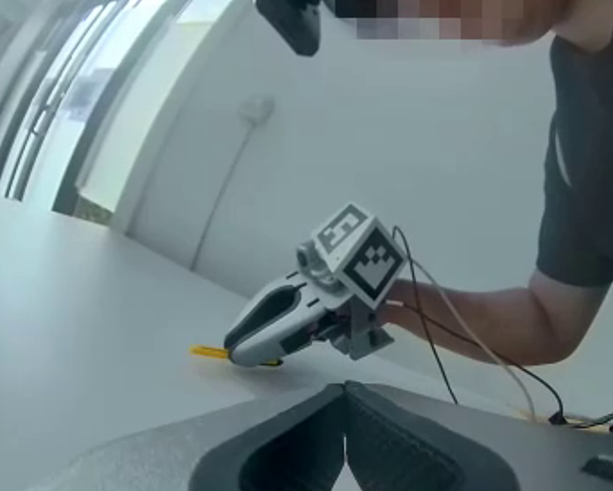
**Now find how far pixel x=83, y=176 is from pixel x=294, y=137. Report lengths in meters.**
1.60 meters

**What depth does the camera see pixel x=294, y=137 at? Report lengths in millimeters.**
764 millimeters

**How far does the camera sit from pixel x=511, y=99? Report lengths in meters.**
0.61 meters

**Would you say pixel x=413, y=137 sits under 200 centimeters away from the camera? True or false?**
true

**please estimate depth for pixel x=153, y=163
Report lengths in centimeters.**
89 centimeters

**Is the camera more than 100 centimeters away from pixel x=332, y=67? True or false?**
false

